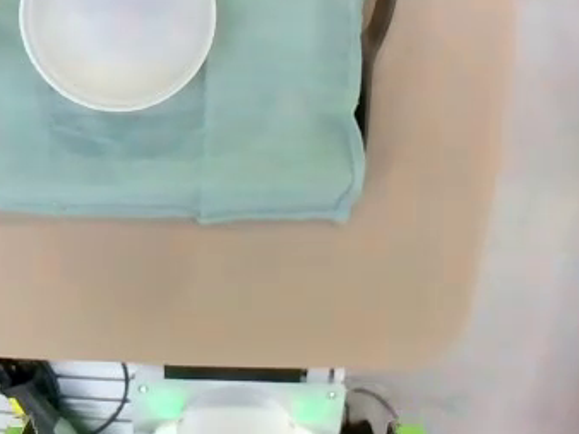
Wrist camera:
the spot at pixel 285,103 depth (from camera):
413 mm
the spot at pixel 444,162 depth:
443 mm
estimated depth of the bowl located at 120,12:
363 mm
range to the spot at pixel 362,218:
455 mm
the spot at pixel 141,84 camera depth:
368 mm
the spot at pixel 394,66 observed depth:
415 mm
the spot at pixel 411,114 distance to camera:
429 mm
